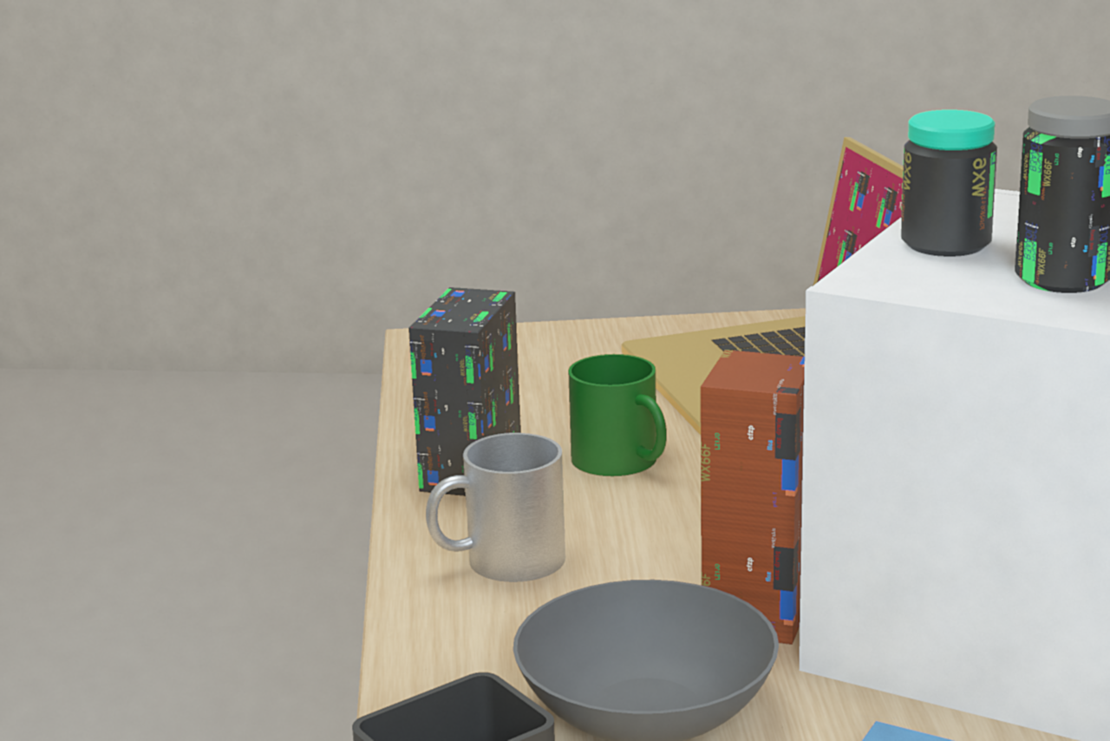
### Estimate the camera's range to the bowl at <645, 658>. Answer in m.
1.41 metres

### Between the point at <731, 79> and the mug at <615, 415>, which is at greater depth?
The point at <731, 79>

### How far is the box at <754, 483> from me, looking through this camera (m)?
1.40 metres

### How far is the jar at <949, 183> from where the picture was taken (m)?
1.33 metres

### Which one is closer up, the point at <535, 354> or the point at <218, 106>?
The point at <535, 354>

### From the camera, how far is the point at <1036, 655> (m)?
1.30 metres

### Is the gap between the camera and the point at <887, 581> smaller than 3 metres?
Yes

